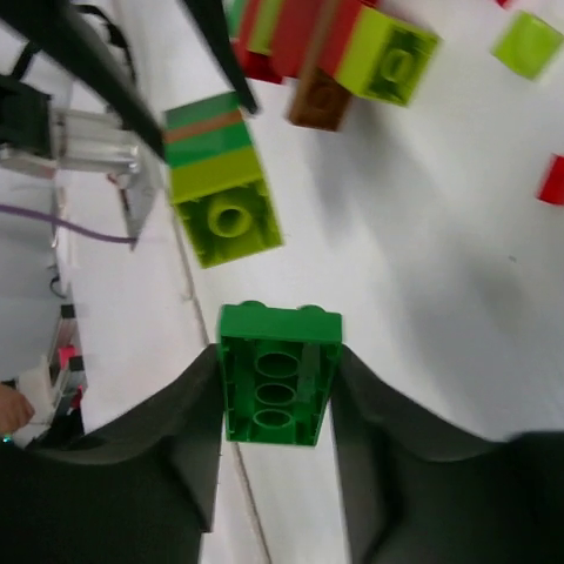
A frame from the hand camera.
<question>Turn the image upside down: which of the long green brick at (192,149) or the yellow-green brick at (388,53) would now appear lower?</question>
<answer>The yellow-green brick.</answer>
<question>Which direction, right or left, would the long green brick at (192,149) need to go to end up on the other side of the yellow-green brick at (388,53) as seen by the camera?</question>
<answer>Right.</answer>
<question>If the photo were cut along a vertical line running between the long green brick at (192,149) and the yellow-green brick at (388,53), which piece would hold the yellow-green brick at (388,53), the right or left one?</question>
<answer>Right.</answer>
